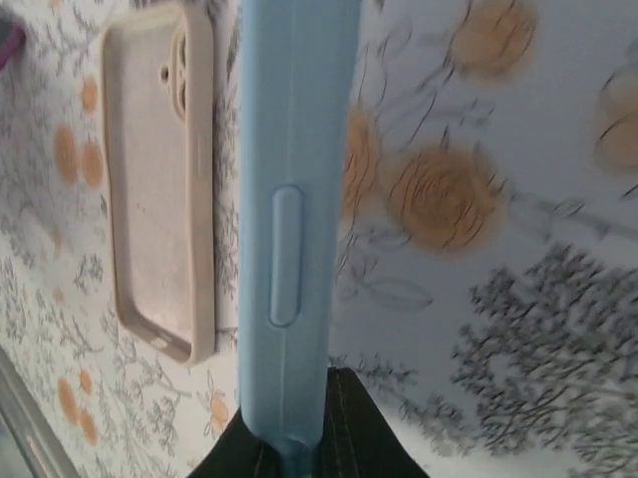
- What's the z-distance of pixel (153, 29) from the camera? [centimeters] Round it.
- About 19 cm from the camera.
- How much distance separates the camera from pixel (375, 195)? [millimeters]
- About 128 mm.
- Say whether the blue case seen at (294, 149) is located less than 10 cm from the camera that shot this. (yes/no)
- Yes.
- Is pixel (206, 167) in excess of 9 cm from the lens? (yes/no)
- Yes.
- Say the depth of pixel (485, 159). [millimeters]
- The depth is 107 mm.
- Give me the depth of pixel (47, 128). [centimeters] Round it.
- 28 cm, roughly.
